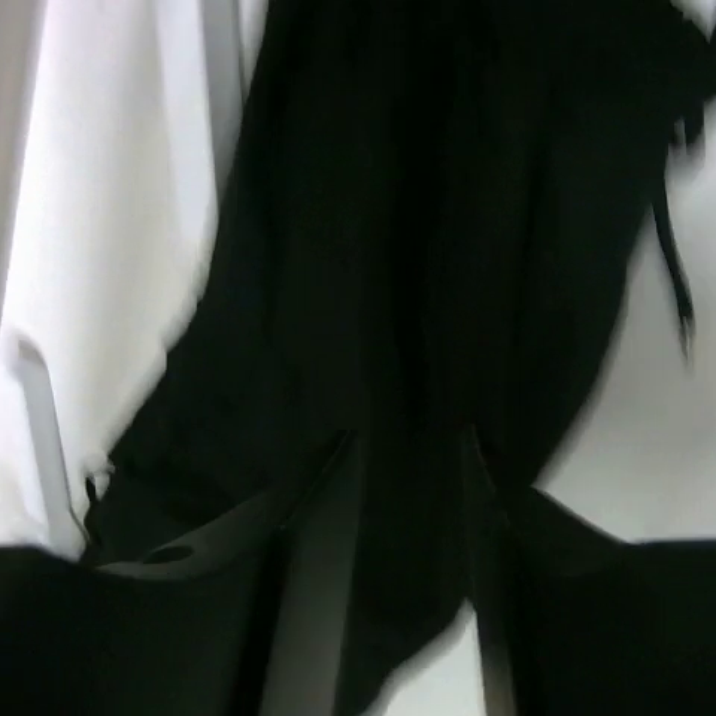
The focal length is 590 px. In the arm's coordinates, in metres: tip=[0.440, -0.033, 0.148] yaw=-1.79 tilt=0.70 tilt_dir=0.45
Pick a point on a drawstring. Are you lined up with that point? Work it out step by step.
Drawstring: at (692, 126)
Spot straight below the gripper: (545, 328)
Error right in the picture ≈ 0.047 m
Error up in the picture ≈ 0.076 m
Picture right, in the arm's axes = (cos(yaw), sin(yaw)) = (cos(-1.79), sin(-1.79)) = (-0.217, -0.976)
Picture up, in the arm's axes = (-sin(yaw), cos(yaw)) = (0.976, -0.217)
Move = error right × picture right + error up × picture up = 0.047 × (-0.217, -0.976) + 0.076 × (0.976, -0.217) = (0.064, -0.062) m
New position = tip + move = (0.440, -0.033) + (0.064, -0.062) = (0.504, -0.095) m
Distance to move = √(0.064² + (-0.062)²) = 0.089 m
Lined up (within 0.02 m)? 0.089 ≥ 0.02, so no
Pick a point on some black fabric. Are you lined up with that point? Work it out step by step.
Black fabric: at (448, 178)
Spot straight below the gripper: (545, 328)
Error right in the picture ≈ -0.043 m
Error up in the picture ≈ 0.058 m
Picture right, in the arm's axes = (cos(yaw), sin(yaw)) = (cos(-1.79), sin(-1.79)) = (-0.217, -0.976)
Picture up, in the arm's axes = (-sin(yaw), cos(yaw)) = (0.976, -0.217)
Move = error right × picture right + error up × picture up = -0.043 × (-0.217, -0.976) + 0.058 × (0.976, -0.217) = (0.066, 0.029) m
New position = tip + move = (0.440, -0.033) + (0.066, 0.029) = (0.506, -0.004) m
Distance to move = √(0.066² + 0.029²) = 0.072 m
Lined up (within 0.02 m)? 0.072 ≥ 0.02, so no
